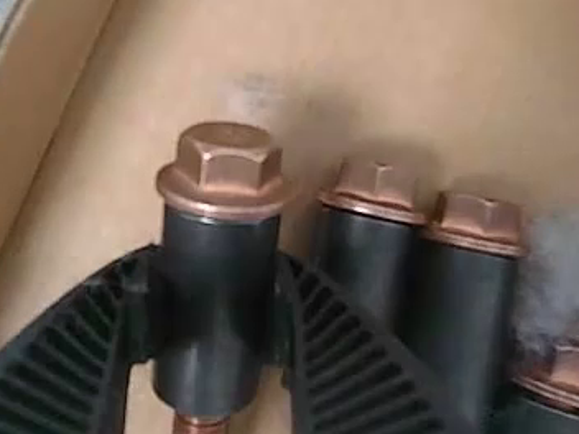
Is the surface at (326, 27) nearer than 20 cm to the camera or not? yep
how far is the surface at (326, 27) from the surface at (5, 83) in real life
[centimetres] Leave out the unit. 6.6
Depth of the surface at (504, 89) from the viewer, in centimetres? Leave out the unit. 15.1
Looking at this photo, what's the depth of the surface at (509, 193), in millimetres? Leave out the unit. 151
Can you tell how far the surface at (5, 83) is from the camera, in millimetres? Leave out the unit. 110
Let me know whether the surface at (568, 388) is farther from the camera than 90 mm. yep
